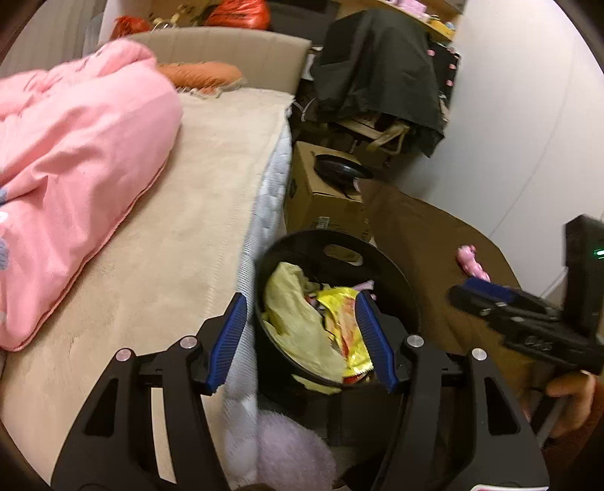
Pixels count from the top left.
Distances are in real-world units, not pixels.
**Question:** Judging from the image, how far is pixel (x=350, y=244) from pixel (x=432, y=320)? No need to be exact. Say it as you would aloud.
**Answer:** Seventeen centimetres

**Question:** Pixel (x=366, y=374) is it farther from camera than pixel (x=350, y=244)? Return a boolean.
**Answer:** False

**Question:** Estimate the distance between the camera and pixel (x=330, y=295). No need to be exact. Say it as you would aloud.
**Answer:** Thirty-two centimetres

**Question:** Less than 60 centimetres from the camera: is that where pixel (x=432, y=320) is? Return a boolean.
**Answer:** True

**Question:** What distance separates pixel (x=240, y=430) from the camera? No need to be exact. Say it as you would aloud.
**Answer:** Thirteen centimetres

**Question:** Tell me if pixel (x=392, y=248) is farther away than pixel (x=308, y=343). Return a boolean.
**Answer:** True

**Question:** Please estimate how far pixel (x=366, y=374) lies from pixel (x=330, y=295). No need to be exact. Say it as you would aloud.
**Answer:** Thirteen centimetres

